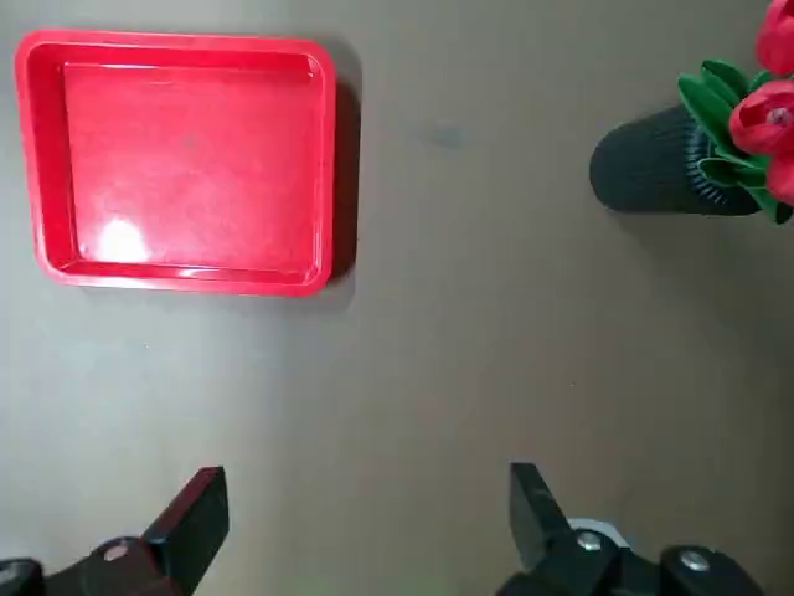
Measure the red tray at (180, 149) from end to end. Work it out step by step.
Actual size: about 33.0 cm
Endpoints: (26, 157), (333, 168)
Size in the image = sqrt((333 - 26)^2 + (168 - 157)^2) = 307 px
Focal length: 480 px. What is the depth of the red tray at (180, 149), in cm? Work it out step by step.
Distance from the camera = focal length * actual size / size in the image = 480 * 33.0 / 307 = 51.6 cm
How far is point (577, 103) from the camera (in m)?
0.513
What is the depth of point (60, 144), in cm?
52.8
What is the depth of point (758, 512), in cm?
59.7
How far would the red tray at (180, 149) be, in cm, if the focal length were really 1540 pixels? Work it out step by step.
Distance from the camera = focal length * actual size / size in the image = 1540 * 33.0 / 307 = 165.5 cm
